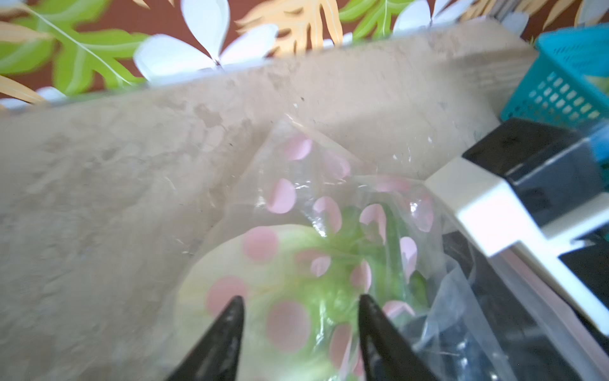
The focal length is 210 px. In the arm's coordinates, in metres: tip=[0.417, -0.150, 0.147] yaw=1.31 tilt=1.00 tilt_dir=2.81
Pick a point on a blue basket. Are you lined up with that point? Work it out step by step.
Blue basket: at (555, 98)
Where the gripper would land if lowered vertically: (289, 316)
Offset right in the picture ≈ 0.339 m
Offset up in the picture ≈ 0.231 m
Picture right, in the arm's axes = (cos(yaw), sin(yaw)) = (cos(1.31), sin(1.31)) = (0.258, 0.966)
Picture up, in the arm's axes = (-sin(yaw), cos(yaw)) = (-0.966, 0.258)
Move = offset right * picture right + offset up * picture up = 0.339 * (0.258, 0.966) + 0.231 * (-0.966, 0.258) = (-0.136, 0.387) m
New position = tip + move = (0.417, -0.150) + (-0.136, 0.387) = (0.281, 0.237) m
Distance to move = sqrt((-0.136)^2 + 0.387^2) = 0.410 m
Lined up (within 0.02 m)? 0.410 >= 0.02, so no
